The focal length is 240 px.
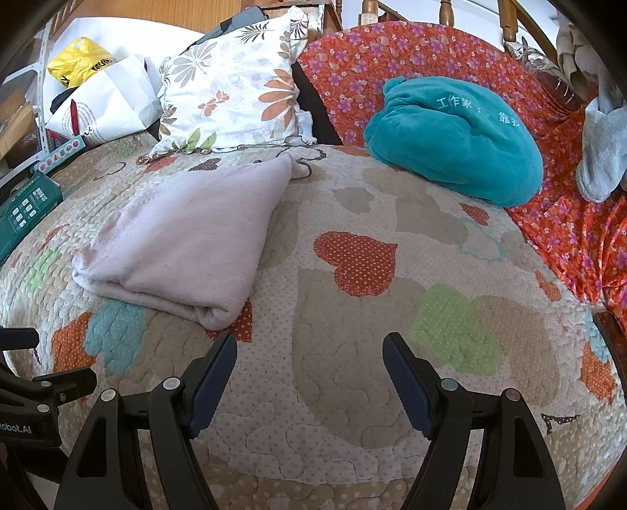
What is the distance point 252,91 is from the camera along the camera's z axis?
0.412 metres

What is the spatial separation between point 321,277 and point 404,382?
13.2 centimetres

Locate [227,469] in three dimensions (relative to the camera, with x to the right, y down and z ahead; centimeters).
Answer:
(-4.5, 10.9, 9.2)

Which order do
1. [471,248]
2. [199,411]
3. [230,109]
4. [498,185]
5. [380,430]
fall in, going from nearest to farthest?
[199,411] → [380,430] → [471,248] → [498,185] → [230,109]

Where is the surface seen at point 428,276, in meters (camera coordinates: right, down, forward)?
(0.115, 0.006, 0.212)

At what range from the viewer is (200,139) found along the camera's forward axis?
0.466m

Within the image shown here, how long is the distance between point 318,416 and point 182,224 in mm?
178

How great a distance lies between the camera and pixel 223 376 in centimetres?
8.8

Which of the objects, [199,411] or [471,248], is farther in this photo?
[471,248]

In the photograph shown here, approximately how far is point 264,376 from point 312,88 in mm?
602

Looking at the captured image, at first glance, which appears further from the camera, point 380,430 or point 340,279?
point 340,279

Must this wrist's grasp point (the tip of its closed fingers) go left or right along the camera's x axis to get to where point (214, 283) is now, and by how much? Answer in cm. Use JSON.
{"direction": "left", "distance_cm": 6.4}

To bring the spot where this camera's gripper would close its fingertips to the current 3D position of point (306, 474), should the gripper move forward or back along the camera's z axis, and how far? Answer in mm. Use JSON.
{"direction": "back", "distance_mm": 35}

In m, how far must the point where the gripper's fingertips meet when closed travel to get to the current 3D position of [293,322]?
0.042

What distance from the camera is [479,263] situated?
0.230 metres

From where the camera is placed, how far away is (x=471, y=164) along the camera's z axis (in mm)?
302

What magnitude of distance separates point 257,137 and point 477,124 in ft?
1.467

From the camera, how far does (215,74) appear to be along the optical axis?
1.318 ft

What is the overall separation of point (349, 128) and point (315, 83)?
14.5 centimetres

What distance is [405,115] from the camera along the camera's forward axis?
33.6 cm

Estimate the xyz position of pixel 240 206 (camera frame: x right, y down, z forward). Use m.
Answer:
(-0.058, -0.053, 0.193)

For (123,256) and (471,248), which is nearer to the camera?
(123,256)

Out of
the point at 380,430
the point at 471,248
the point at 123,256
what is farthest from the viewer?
the point at 471,248

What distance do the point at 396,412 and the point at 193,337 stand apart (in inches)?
5.64

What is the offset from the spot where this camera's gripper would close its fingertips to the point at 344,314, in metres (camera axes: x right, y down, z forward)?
(0.025, -0.004, 0.047)

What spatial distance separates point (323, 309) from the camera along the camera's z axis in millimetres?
179

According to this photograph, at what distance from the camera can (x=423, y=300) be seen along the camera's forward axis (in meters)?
0.188
